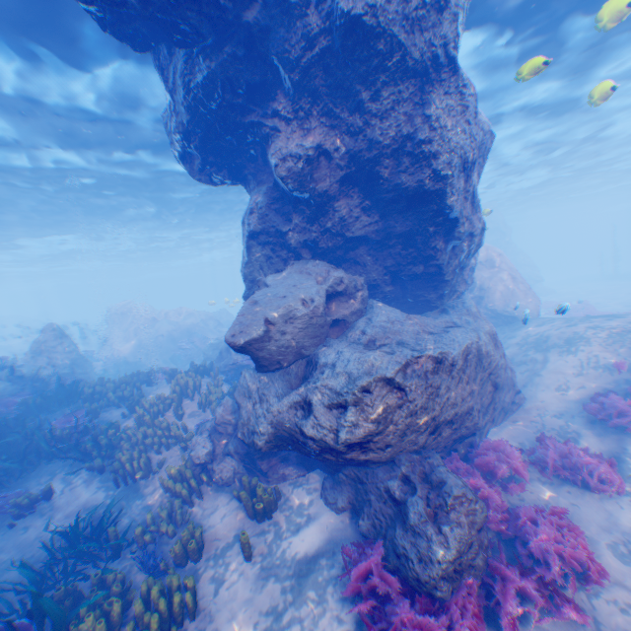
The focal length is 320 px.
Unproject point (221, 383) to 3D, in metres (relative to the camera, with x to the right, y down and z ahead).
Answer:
(-3.56, 2.55, 11.92)

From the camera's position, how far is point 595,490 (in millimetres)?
6684

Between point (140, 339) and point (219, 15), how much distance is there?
21.5 m

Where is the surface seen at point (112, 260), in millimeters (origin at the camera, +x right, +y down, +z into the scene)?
(-31708, -8563, 49375)

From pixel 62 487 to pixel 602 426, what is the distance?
14183mm

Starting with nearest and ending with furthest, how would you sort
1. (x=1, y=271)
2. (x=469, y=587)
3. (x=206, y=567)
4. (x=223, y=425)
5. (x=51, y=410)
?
(x=469, y=587)
(x=206, y=567)
(x=223, y=425)
(x=51, y=410)
(x=1, y=271)

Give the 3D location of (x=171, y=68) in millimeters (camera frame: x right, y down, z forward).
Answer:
(-3142, -5373, 6863)

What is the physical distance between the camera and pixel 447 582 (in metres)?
4.59

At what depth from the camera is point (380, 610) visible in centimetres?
457

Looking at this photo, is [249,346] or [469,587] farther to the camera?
[249,346]

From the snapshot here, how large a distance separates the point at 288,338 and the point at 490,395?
5.22 metres

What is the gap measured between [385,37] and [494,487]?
29.5 feet

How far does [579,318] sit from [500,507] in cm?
1092

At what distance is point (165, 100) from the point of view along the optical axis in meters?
12.3

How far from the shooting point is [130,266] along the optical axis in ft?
194

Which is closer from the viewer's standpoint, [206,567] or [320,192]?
[206,567]

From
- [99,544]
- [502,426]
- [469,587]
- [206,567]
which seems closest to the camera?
[469,587]

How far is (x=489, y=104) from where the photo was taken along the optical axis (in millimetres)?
16000

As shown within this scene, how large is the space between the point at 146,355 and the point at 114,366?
2600 mm

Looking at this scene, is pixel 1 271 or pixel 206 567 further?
pixel 1 271

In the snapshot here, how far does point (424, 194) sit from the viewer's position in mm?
7238

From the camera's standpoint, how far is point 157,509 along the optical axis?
286 inches

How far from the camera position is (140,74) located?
35.2 ft
